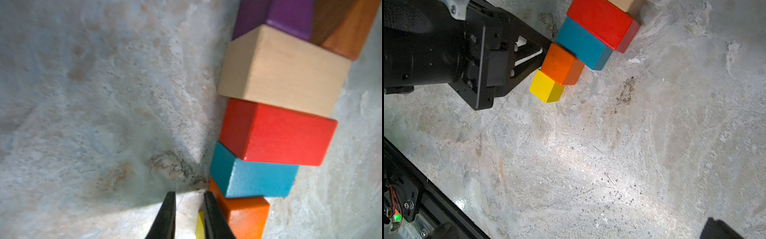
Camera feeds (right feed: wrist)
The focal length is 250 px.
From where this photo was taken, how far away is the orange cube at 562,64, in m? approx. 0.240 metres
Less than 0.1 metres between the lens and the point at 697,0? no
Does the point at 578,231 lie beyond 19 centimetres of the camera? yes
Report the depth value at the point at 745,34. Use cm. approx. 19.7 centimetres
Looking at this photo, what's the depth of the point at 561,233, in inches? approx. 11.3 inches
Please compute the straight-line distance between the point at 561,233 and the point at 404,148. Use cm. approx. 28.7 centimetres
